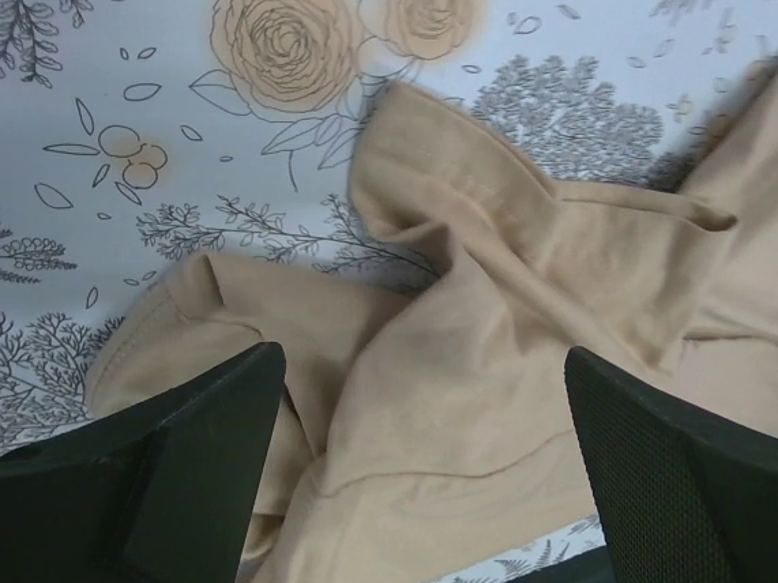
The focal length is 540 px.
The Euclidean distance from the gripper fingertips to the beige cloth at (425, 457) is 7.1 cm.
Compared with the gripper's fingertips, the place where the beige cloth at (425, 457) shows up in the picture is lower.
